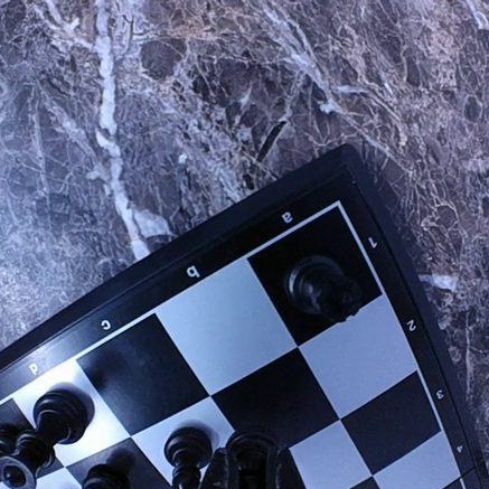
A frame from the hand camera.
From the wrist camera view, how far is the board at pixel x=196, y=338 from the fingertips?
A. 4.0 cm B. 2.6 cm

A

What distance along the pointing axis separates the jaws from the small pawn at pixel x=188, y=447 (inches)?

0.6 in

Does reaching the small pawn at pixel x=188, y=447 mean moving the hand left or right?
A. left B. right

A

